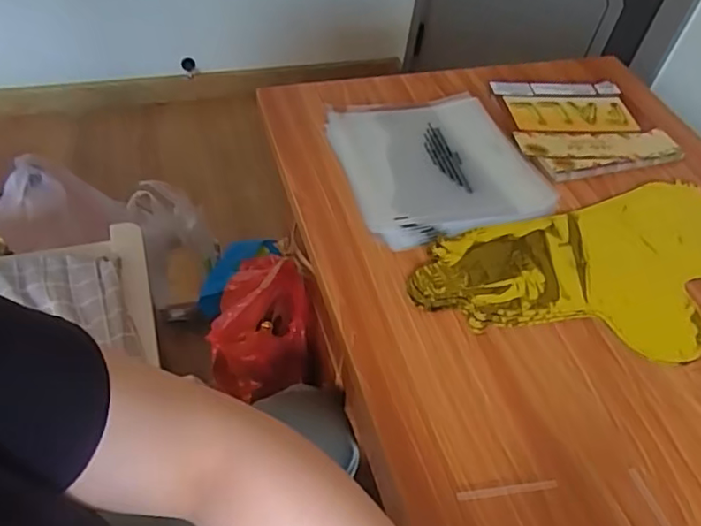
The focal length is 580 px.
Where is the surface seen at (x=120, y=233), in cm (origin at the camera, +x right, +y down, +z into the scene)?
(-39.3, -5.0, 98.6)

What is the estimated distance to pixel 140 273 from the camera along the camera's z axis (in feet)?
3.14

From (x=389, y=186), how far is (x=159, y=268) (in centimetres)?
76.2

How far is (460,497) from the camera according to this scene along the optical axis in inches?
16.98

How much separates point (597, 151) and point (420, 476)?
0.47m

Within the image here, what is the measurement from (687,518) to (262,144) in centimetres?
159.4

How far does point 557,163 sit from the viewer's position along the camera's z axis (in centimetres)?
68.5

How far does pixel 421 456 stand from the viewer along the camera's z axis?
0.45 m

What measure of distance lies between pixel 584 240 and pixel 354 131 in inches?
12.09

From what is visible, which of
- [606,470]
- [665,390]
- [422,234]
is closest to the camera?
[606,470]

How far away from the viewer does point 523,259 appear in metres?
0.59

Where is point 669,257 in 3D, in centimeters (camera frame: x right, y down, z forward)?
(34.0, -0.6, 61.6)

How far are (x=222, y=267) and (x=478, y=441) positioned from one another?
0.96 m

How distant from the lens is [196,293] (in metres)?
1.38

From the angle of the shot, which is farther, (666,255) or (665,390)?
(666,255)

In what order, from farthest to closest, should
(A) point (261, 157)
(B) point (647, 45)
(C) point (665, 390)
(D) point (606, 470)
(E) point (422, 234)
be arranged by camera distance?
(A) point (261, 157) > (B) point (647, 45) > (E) point (422, 234) > (C) point (665, 390) > (D) point (606, 470)

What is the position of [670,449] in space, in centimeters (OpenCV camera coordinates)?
(26.1, 15.2, 47.1)

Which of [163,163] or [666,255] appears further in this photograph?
[163,163]

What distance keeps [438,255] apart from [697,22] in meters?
0.69

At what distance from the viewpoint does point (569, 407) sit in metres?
0.49

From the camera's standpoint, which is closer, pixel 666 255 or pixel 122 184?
pixel 666 255

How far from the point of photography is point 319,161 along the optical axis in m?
0.67

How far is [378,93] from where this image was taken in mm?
813
